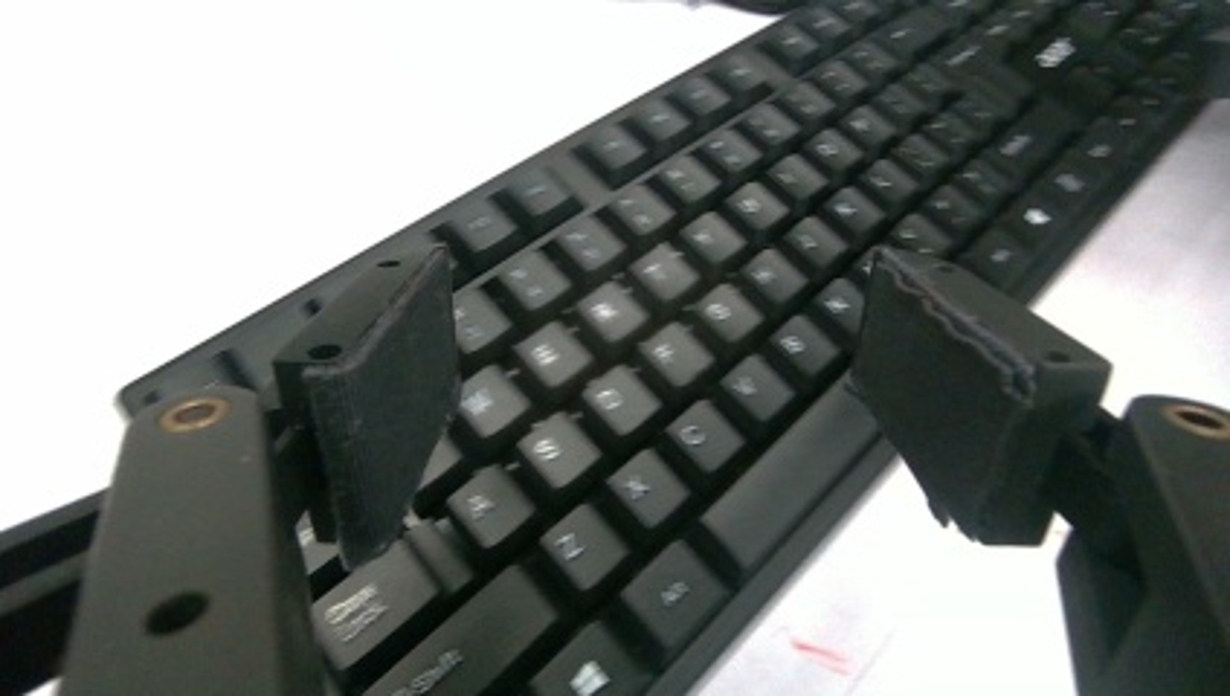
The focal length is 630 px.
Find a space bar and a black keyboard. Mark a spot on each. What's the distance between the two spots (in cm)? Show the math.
Space bar: pixel (752, 514), depth ≈ 14.0 cm
Black keyboard: pixel (662, 450), depth ≈ 14.6 cm
Offset across the image ≈ 2.4 cm
Depth offset = 14.6 - 14.0 = 0.6 cm
Total distance = √(offset across the image² + depth offset²) = √(2.4² + 0.6²) = 2.5 cm
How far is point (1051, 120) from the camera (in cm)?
21.9
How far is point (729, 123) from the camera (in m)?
0.197
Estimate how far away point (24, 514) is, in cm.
13.8
